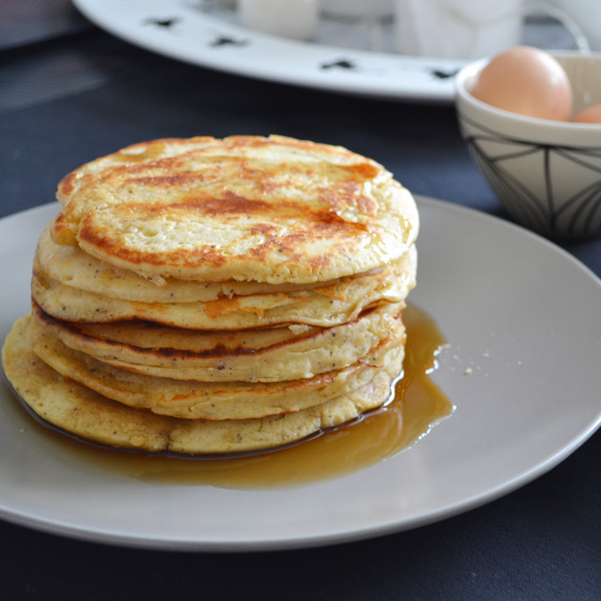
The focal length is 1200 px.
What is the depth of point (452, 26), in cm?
82.8
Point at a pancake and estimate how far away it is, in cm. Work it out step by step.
Location: (168, 430)
Endpoints: (16, 392), (381, 405)
Apparent size = √((381 − 16)² + (405 − 392)²) = 365 px
Actual size ≈ 13.2 cm
Depth = focal length × actual size ÷ apparent size = 1200 × 13.2 ÷ 365 = 43.4 cm
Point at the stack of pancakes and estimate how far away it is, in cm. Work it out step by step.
Location: (219, 295)
Endpoints: (3, 356), (413, 244)
Apparent size = √((413 − 3)² + (356 − 244)²) = 425 px
Actual size ≈ 15.5 cm
Depth = focal length × actual size ÷ apparent size = 1200 × 15.5 ÷ 425 = 43.8 cm
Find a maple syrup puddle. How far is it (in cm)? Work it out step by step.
Location: (316, 448)
Endpoints: (67, 460), (446, 398)
Apparent size = √((446 − 67)² + (460 − 398)²) = 384 px
Actual size ≈ 13.8 cm
Depth = focal length × actual size ÷ apparent size = 1200 × 13.8 ÷ 384 = 43.1 cm
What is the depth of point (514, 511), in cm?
42.2
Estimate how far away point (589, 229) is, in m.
0.61
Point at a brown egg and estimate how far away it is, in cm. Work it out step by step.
Location: (526, 84)
Endpoints: (480, 73), (571, 95)
Apparent size = √((571 − 480)² + (95 − 73)²) = 94 px
Actual size ≈ 4.7 cm
Depth = focal length × actual size ÷ apparent size = 1200 × 4.7 ÷ 94 = 60.0 cm
